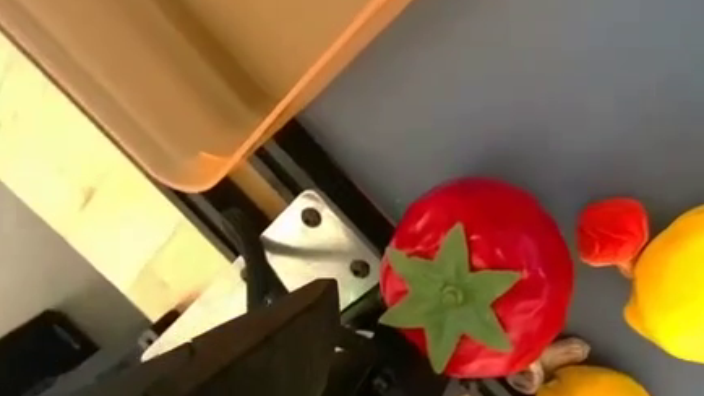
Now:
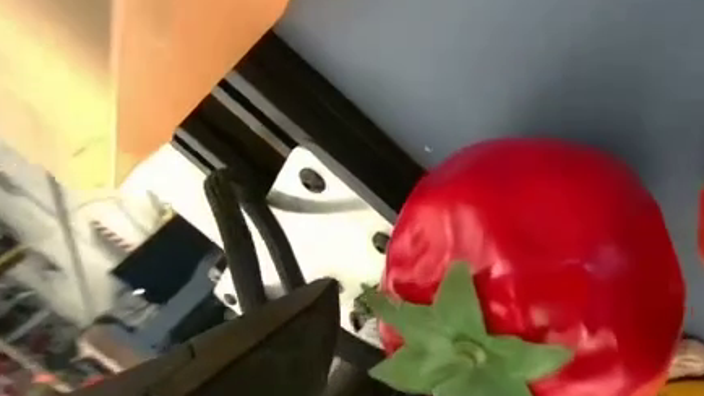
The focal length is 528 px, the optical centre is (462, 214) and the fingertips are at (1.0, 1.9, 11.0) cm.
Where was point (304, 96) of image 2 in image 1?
[313, 165]
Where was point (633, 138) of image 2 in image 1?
[535, 186]
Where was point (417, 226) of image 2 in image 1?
[423, 217]
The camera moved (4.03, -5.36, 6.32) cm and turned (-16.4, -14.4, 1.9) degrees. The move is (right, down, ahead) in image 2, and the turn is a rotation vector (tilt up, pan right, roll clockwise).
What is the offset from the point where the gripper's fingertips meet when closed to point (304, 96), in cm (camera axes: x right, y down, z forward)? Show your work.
In image 1: (313, 165)
Lens distortion: small
With the camera's turn undone = (313, 165) rotated by (16.4, 14.4, -1.9) degrees = (441, 11)
Shift in x = 441 − 304 = 137 px
Pixels from centre = 441 − 462 = -21 px
Depth = (focal length × move right − pixels from centre × move ahead) / shift = (528 × 4.03 − (-21) × 6.32) / 137 = (2127.84 − (-132.72)) / 137 = 2260.56 / 137 = 16.5 cm
Right of the camera = (x − centre x) × depth / focal length = (304 − 462) × 16.5 / 528 = -4.9 cm
Down from the camera = (y − centre y) × depth / focal length = (96 − 214) × 16.5 / 528 = -3.7 cm
From the fingertips = (right, down, depth) − fingertips = (-4.9, -3.7, 16.5) − (1.0, 1.9, 11.0) = (-5.9, -5.6, 5.5) cm
Between the fingers? no
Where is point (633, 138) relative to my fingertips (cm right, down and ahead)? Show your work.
In image 1: (535, 186)
Lens distortion: small
With the camera's turn undone = (535, 186) rotated by (16.4, 14.4, -1.9) degrees = (685, 14)
Shift in y = 14 − 138 = -124 px
Pixels from centre = 14 − 214 = -200 px
Depth = (focal length × move down − pixels from centre × move ahead) / shift = (528 × (-5.36) − (-200) × 6.32) / (-124) = (-2830.08 − (-1264)) / (-124) = -1566.08 / (-124) = 12.6 cm
Right of the camera = (x − centre x) × depth / focal length = (633 − 462) × 12.6 / 528 = 4.1 cm
Down from the camera = (y − centre y) × depth / focal length = (138 − 214) × 12.6 / 528 = -1.8 cm
From the fingertips = (right, down, depth) − fingertips = (4.1, -1.8, 12.6) − (1.0, 1.9, 11.0) = (3.1, -3.7, 1.6) cm
Between the fingers? no
